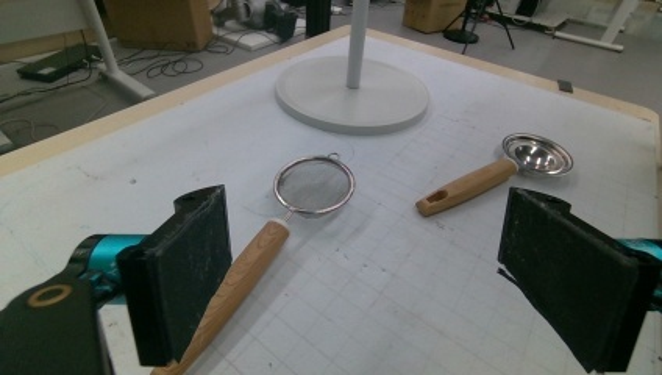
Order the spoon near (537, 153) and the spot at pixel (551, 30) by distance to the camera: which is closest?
spoon near (537, 153)
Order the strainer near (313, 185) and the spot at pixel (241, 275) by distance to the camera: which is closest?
spot at pixel (241, 275)
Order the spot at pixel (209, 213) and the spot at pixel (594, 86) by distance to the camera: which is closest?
spot at pixel (209, 213)
